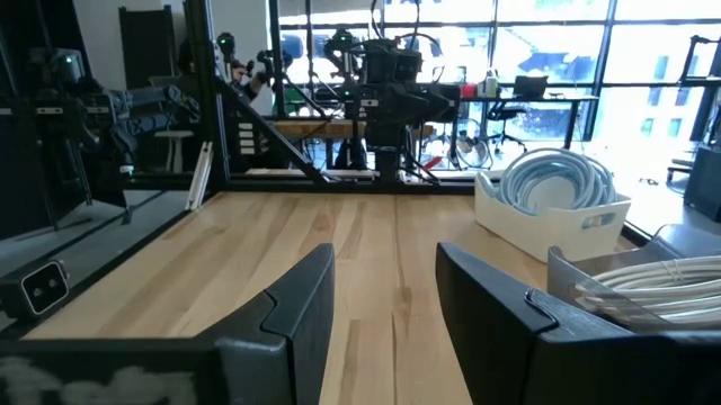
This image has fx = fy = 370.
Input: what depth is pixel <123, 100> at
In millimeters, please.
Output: ~871 mm.
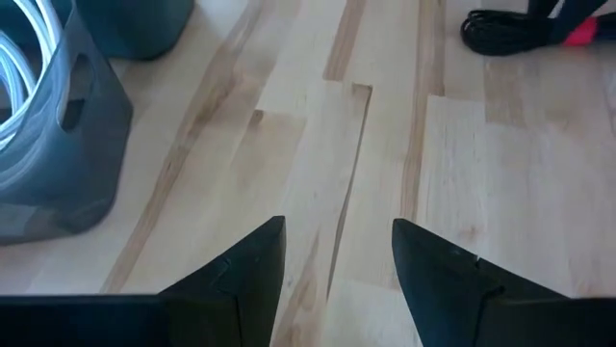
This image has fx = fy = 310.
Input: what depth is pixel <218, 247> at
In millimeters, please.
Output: ~192 mm.
